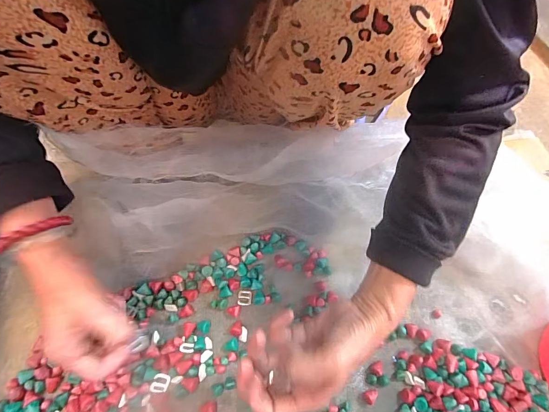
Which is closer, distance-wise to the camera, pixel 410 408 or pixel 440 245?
pixel 440 245

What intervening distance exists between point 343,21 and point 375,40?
0.021 metres

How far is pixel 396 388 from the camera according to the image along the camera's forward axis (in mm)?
387

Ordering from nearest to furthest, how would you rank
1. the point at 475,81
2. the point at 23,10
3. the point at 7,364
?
the point at 23,10 → the point at 475,81 → the point at 7,364

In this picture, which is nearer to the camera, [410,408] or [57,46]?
[57,46]

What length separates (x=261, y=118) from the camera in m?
0.407

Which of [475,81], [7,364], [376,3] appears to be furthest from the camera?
[7,364]

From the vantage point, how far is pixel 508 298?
1.413 feet

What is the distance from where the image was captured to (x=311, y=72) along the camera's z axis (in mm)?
187

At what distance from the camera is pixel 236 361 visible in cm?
39.7

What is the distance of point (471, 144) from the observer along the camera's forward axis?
265 millimetres

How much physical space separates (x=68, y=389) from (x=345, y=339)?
1.024ft

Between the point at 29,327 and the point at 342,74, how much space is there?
0.442m

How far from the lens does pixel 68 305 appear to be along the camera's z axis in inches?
11.71

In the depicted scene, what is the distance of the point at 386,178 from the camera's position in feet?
1.506

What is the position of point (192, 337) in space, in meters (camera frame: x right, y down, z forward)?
(-0.094, 0.151, 0.401)

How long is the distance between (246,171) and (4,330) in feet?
1.091

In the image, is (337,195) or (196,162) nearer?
(196,162)

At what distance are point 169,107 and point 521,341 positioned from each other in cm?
50.3

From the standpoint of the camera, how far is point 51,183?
13.57 inches

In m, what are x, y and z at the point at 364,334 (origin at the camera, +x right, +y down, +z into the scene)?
(0.072, 0.102, 0.267)

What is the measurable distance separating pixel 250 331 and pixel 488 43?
38.1 centimetres

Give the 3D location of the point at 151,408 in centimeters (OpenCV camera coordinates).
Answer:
(-12.7, 20.9, 36.6)
